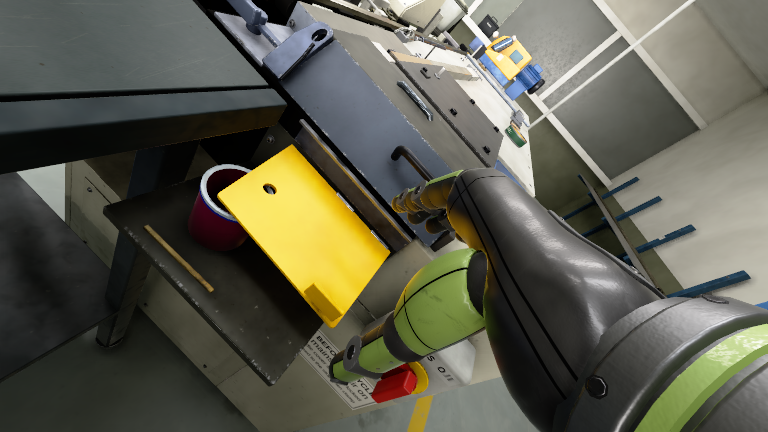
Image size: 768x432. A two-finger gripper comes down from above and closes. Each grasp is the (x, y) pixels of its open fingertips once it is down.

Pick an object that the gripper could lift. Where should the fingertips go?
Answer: [[305, 324], [331, 285]]

